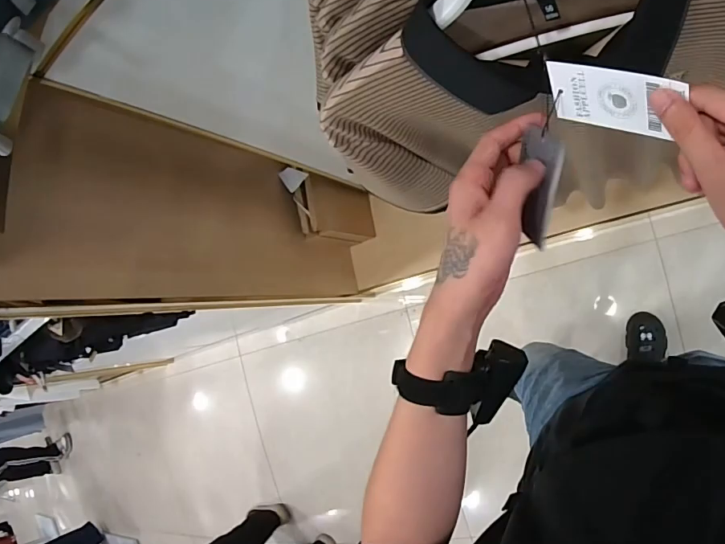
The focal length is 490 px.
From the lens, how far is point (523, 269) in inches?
56.54

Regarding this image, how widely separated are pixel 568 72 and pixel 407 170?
0.290m

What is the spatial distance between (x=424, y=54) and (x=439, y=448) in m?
0.293

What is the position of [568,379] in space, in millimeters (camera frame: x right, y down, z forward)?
(286, 154, 637)

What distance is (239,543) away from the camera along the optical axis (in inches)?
67.27

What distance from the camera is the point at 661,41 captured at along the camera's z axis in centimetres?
28.7

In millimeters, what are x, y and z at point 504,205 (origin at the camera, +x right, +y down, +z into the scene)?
(92, -44, 313)

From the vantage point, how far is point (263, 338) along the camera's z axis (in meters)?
1.928

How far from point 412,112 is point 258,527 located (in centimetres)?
188.5

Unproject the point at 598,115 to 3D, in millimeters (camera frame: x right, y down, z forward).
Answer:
(154, -110, 295)

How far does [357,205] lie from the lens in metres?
1.533

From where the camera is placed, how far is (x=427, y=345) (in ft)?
1.141

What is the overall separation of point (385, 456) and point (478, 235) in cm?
18.5

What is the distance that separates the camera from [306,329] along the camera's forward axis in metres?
1.812

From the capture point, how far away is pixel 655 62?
307mm

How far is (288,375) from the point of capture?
1885 millimetres
